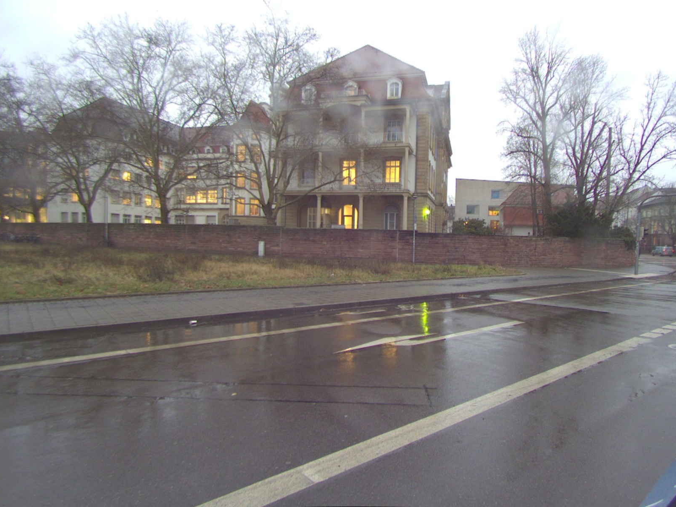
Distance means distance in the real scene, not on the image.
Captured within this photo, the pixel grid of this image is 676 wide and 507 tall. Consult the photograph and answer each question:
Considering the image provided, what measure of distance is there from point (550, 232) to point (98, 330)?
3953 centimetres

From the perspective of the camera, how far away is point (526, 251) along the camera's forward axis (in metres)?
30.6

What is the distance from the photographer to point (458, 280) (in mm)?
17012

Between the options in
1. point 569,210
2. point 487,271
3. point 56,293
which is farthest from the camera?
point 569,210

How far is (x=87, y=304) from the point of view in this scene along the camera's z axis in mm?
9123

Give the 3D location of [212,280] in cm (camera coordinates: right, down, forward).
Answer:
(-378, 79, 1291)

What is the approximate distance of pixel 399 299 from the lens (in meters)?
12.0

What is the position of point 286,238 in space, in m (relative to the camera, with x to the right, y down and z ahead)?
(-3.99, -1.13, 32.94)

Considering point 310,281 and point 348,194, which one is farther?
point 348,194

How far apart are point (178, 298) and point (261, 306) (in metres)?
2.19

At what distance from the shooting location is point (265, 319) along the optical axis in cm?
870

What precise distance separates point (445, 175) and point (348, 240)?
108ft

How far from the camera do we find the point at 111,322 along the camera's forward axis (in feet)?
25.1

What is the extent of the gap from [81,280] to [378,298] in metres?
7.81

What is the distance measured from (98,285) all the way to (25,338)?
4.29 m

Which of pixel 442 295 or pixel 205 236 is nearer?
pixel 442 295

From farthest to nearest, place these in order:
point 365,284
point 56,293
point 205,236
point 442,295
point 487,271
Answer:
point 205,236 > point 487,271 > point 365,284 > point 442,295 > point 56,293

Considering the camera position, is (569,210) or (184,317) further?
(569,210)

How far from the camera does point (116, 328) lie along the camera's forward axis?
758cm

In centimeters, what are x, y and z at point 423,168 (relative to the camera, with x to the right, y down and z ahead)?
(875, -833, 4213)

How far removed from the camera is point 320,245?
105 feet

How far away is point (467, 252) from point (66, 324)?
26.8 meters

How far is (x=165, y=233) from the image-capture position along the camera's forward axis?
37354 mm
